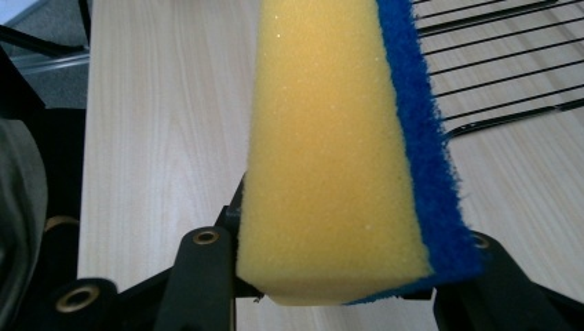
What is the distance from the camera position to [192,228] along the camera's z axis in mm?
199

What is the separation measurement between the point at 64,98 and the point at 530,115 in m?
1.290

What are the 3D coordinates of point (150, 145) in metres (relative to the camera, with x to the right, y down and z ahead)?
(-0.106, -0.016, 0.227)

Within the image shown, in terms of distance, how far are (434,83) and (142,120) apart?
0.235 meters

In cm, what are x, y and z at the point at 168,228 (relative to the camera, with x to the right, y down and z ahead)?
(-8.1, 4.1, 19.9)

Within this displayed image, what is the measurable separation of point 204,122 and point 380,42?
0.601 feet

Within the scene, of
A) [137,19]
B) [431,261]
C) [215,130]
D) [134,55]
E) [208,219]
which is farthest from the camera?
[137,19]

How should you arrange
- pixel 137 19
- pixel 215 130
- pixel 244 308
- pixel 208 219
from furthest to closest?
pixel 137 19 → pixel 215 130 → pixel 208 219 → pixel 244 308

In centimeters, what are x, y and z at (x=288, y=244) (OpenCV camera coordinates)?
(0.0, 1.6, 6.2)

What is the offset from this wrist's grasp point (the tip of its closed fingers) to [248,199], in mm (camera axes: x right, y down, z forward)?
(-19, -1, -44)

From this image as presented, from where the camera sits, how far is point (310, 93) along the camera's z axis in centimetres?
7.2

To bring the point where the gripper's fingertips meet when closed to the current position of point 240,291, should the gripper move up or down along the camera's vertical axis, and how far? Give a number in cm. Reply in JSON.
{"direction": "down", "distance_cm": 2.2}

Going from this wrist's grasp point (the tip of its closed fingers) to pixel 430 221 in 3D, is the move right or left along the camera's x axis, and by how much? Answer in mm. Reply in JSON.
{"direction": "right", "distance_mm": 20}

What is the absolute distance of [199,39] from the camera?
0.901 ft

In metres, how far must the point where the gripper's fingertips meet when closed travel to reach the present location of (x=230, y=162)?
0.119

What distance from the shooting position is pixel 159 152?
0.736 ft

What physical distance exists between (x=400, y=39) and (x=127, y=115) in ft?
0.749

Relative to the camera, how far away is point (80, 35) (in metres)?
1.180

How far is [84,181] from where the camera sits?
21.4cm

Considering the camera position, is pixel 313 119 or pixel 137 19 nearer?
pixel 313 119

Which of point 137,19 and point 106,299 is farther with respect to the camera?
point 137,19

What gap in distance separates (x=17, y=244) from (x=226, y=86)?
23.9 cm

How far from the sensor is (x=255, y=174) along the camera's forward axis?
0.069 m

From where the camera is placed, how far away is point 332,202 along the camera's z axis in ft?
0.209

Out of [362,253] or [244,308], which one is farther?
[244,308]

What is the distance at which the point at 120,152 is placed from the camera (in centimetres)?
22.5

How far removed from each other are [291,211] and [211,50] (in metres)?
0.244
